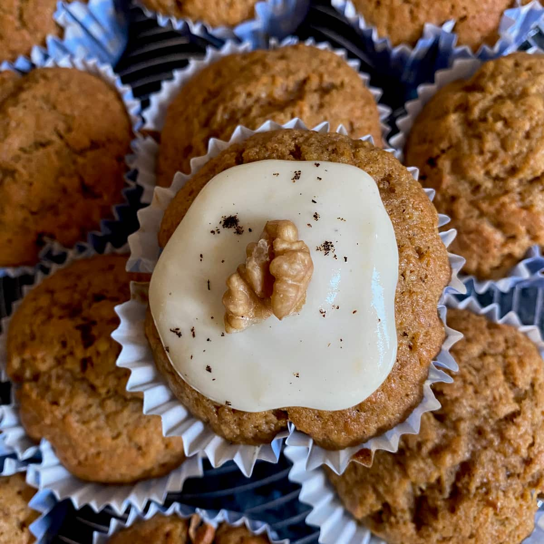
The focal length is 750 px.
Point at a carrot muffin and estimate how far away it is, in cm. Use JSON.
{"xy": [402, 293], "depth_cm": 15.6}
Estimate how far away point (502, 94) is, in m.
0.190
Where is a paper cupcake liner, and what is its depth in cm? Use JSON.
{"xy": [174, 407], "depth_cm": 17.4}
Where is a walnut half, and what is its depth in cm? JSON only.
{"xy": [269, 278], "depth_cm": 14.4}
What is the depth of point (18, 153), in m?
0.202
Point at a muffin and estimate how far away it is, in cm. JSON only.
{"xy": [407, 299], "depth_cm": 15.7}
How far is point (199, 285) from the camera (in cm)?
15.4
